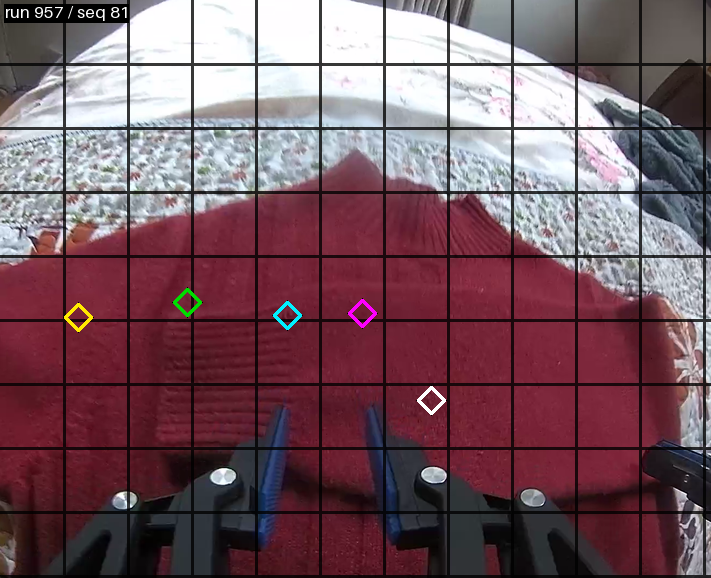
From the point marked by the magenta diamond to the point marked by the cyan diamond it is 4.1 cm.
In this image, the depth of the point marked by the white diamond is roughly 16.2 cm.
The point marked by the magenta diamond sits 18.4 cm from the camera.
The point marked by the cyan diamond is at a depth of 17.4 cm.
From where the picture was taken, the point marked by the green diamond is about 16.9 cm away.
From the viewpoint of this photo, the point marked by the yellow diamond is 14.4 cm away.
